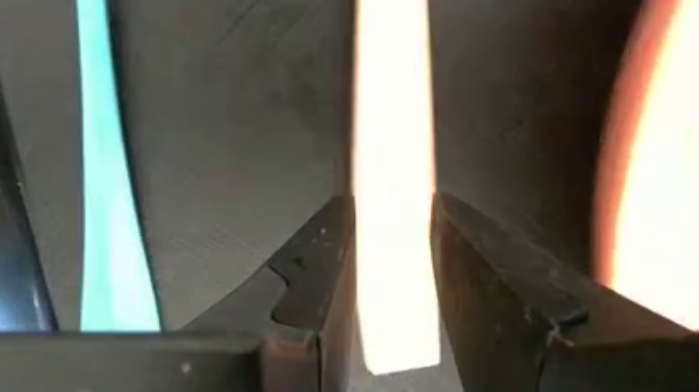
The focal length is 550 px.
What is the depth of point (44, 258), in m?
0.128
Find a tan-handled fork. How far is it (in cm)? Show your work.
Location: (393, 72)
Opposite edges: (353, 98), (432, 96)
Size in the image = √((432 - 353)² + (98 - 96)²) = 79 px
True size ≈ 1.7 cm
Distance from the camera = focal length · true size / size in the image = 550 · 1.7 / 79 = 11.8 cm
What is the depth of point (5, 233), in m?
0.123
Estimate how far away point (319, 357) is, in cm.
6.1
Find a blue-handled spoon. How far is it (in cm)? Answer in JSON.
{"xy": [98, 123], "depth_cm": 11.7}
